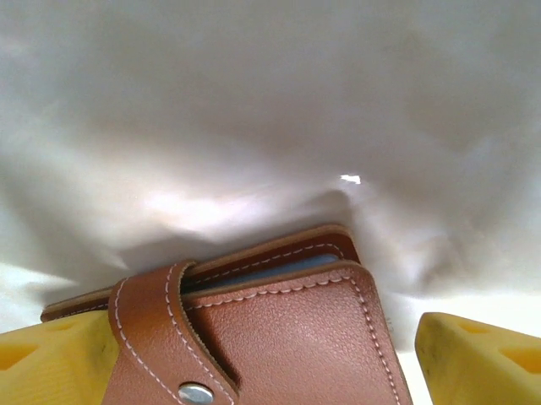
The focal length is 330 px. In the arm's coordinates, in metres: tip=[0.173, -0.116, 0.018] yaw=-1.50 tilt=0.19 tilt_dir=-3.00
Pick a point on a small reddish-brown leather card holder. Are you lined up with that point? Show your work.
Small reddish-brown leather card holder: pixel (275, 322)
Going straight down, the gripper lands at: (267, 326)
Offset right in the image ≈ 0.002 m
Offset up in the image ≈ 0.010 m
Image right, in the arm's axes = (cos(yaw), sin(yaw)) = (cos(-1.50), sin(-1.50)) = (0.071, -0.997)
Image up, in the arm's axes = (-sin(yaw), cos(yaw)) = (0.997, 0.071)
Move = offset right × image right + offset up × image up = 0.002 × (0.071, -0.997) + 0.010 × (0.997, 0.071) = (0.010, -0.001) m
Target = tip + move = (0.173, -0.116) + (0.010, -0.001) = (0.183, -0.117) m
Length of the move = √(0.010² + (-0.001)²) = 0.010 m
Lined up (within 0.02 m)? 0.010 < 0.02, so yes
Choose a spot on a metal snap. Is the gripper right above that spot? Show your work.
Metal snap: pixel (192, 392)
Going straight down, the gripper lands at: (267, 326)
Offset right in the image ≈ -0.022 m
Offset up in the image ≈ -0.016 m
Image right, in the arm's axes = (cos(yaw), sin(yaw)) = (cos(-1.50), sin(-1.50)) = (0.071, -0.997)
Image up, in the arm's axes = (-sin(yaw), cos(yaw)) = (0.997, 0.071)
Move = offset right × image right + offset up × image up = -0.022 × (0.071, -0.997) + (-0.016) × (0.997, 0.071) = (-0.018, 0.021) m
Target = tip + move = (0.173, -0.116) + (-0.018, 0.021) = (0.155, -0.095) m
Length of the move = √((-0.018)² + 0.021²) = 0.028 m
Lined up (within 0.02 m)? 0.028 ≥ 0.02, so no
